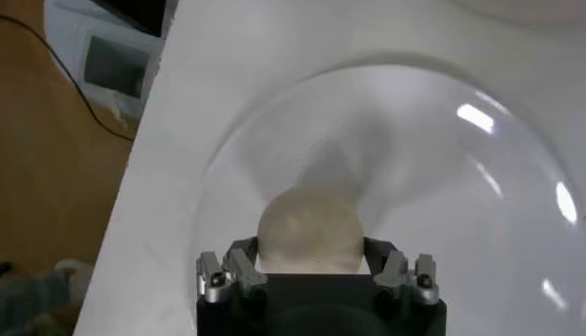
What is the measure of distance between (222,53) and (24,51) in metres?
1.17

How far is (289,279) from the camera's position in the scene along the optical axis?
16.0 centimetres

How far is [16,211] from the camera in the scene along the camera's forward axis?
1.05 metres

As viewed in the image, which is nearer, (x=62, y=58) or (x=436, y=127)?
(x=436, y=127)

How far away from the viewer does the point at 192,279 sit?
26.4 cm

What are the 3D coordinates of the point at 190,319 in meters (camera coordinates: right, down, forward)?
(-0.092, 0.135, 0.277)

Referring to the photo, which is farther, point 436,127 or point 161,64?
point 161,64

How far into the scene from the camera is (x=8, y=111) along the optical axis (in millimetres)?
1051

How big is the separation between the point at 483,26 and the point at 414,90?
0.305 ft

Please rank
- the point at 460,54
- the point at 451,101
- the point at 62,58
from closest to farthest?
1. the point at 451,101
2. the point at 460,54
3. the point at 62,58

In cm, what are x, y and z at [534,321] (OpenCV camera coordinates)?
(20.2, 12.8, 25.5)

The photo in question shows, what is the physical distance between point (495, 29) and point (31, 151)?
51.49 inches

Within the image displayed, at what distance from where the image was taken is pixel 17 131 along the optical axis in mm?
1048

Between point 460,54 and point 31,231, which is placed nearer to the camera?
point 460,54

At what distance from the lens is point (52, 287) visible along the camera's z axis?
0.98 meters

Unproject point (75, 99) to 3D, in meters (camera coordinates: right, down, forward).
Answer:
(-0.720, -0.227, 1.034)

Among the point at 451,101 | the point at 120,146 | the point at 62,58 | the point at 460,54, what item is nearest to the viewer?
the point at 451,101

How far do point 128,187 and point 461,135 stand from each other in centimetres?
29.5

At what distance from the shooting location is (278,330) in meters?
0.12

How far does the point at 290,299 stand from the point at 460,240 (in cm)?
18.7

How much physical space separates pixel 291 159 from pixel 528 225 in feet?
0.67

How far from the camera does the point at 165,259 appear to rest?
0.927 feet

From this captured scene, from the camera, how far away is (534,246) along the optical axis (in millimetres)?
254
